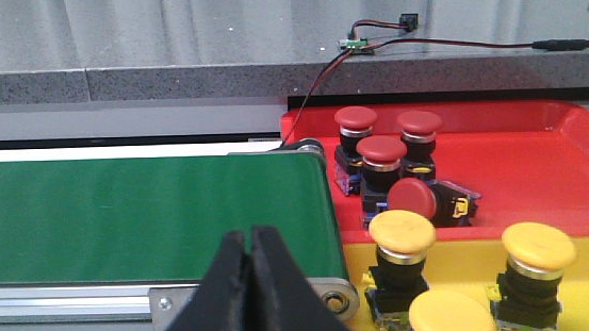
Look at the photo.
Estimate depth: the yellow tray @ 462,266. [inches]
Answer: 14.8in
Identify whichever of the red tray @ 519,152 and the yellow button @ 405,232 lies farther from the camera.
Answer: The red tray
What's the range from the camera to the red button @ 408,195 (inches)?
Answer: 15.6in
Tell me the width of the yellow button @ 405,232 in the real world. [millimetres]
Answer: 37mm
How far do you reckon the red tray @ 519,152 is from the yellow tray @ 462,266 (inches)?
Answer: 9.1in
